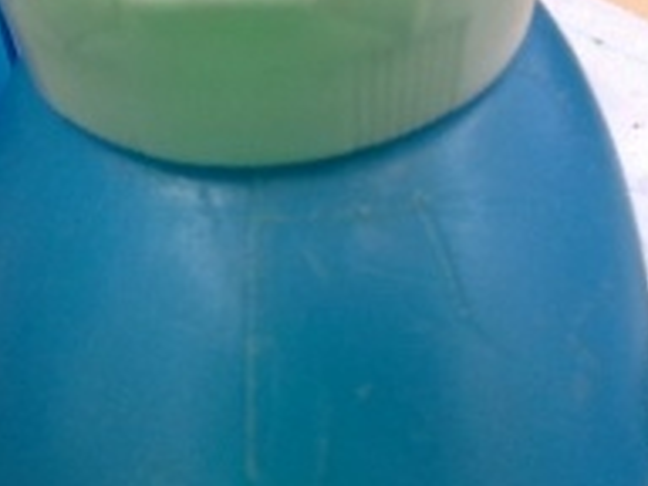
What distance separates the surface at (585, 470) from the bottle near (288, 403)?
~0.022 meters.
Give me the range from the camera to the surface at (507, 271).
~0.056 meters.
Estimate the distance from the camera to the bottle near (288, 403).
~0.052 meters.
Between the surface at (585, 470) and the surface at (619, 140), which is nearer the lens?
The surface at (585, 470).
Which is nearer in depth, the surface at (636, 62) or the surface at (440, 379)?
The surface at (440, 379).
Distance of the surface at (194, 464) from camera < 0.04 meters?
No.
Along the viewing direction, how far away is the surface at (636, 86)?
~0.317 meters.
